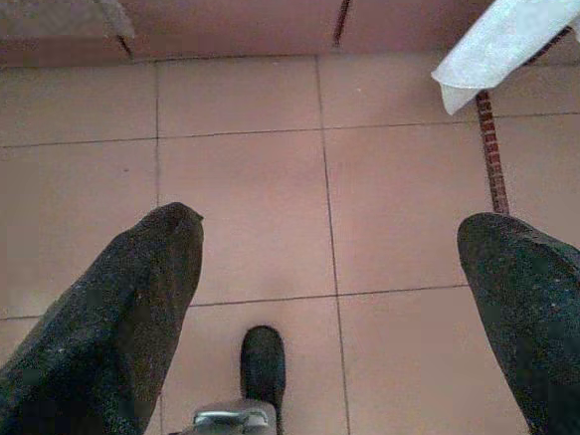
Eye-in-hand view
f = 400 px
- closer to camera: the point at (x=310, y=421) or the point at (x=491, y=48)?
- the point at (x=491, y=48)
- closer to camera: the point at (x=155, y=305) or the point at (x=338, y=88)?
- the point at (x=155, y=305)
- closer to camera: the point at (x=488, y=272) or the point at (x=279, y=326)?
- the point at (x=488, y=272)
- How far does the camera sit from the point at (x=168, y=21)? Roughly is fine.
- ~60cm
- What's the as-the-crow-flies distance from the point at (x=279, y=326) to the point at (x=310, y=421)? Roughly is fine.
- ~15cm
- Q: distance between the point at (x=488, y=272) and the point at (x=491, y=48)? Roughly is fine.
- ~51cm
- Give me the direct distance from the point at (x=168, y=21) to the point at (x=338, y=88). Roughly is fine.
- ~31cm
